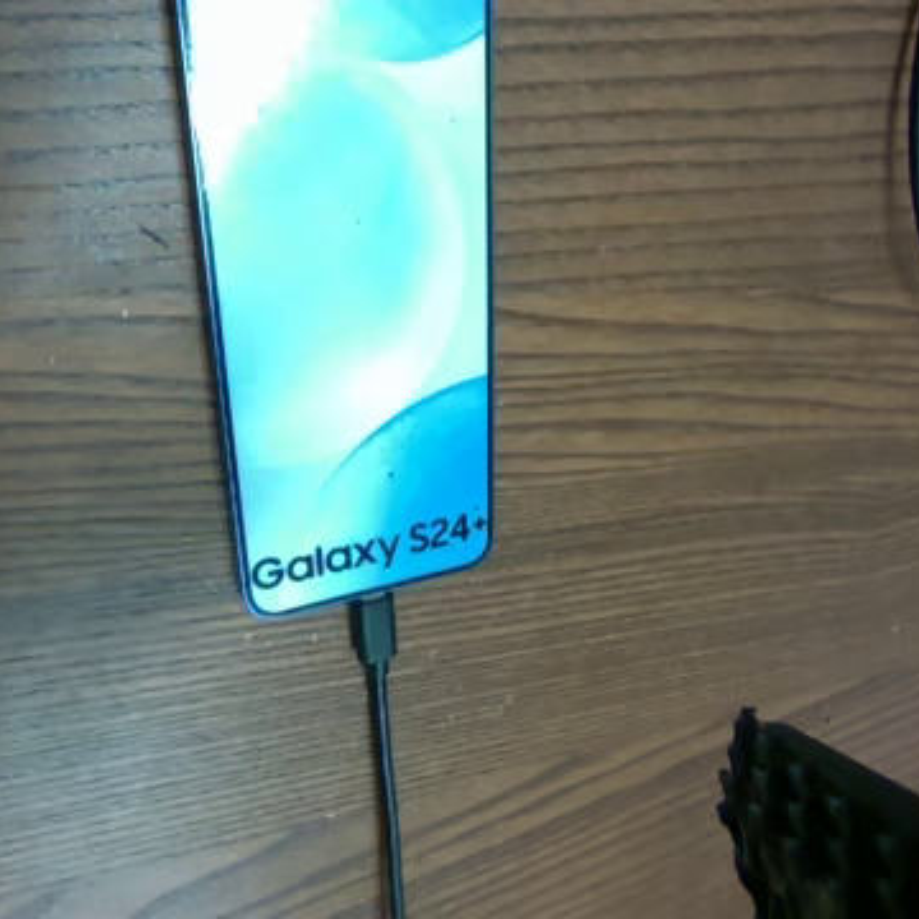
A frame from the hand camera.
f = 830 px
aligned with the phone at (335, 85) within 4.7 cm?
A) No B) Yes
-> A
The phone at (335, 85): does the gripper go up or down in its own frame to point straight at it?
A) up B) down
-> A
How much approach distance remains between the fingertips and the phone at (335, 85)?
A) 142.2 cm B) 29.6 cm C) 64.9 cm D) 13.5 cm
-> D
